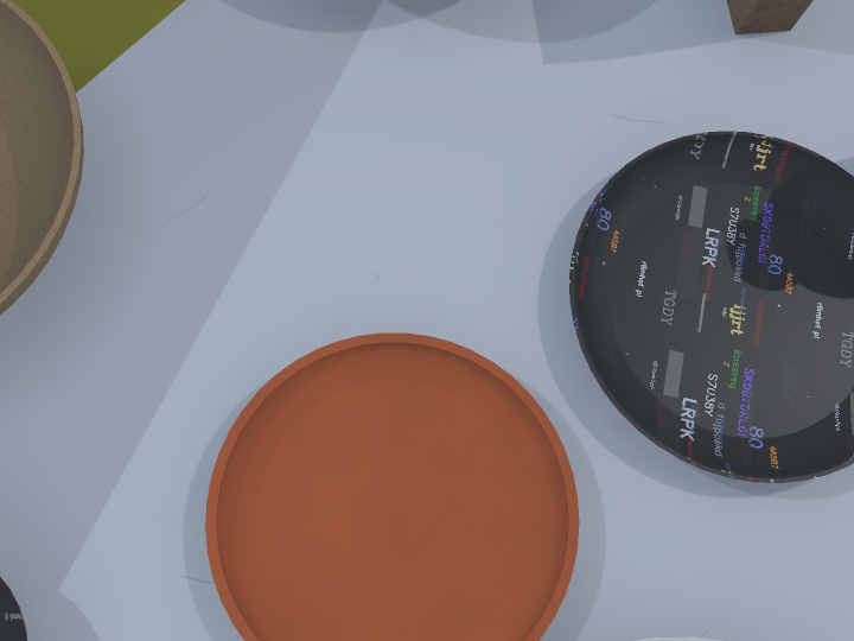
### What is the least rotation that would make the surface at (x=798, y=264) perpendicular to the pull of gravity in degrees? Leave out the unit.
0

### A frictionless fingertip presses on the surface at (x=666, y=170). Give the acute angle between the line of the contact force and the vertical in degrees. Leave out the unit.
27

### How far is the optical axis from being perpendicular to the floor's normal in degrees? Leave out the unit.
73

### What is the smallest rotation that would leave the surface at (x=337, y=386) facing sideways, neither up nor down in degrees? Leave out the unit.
68

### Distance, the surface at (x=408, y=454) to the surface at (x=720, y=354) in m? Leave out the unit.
0.131

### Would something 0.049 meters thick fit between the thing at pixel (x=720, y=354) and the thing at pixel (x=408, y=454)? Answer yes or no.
no

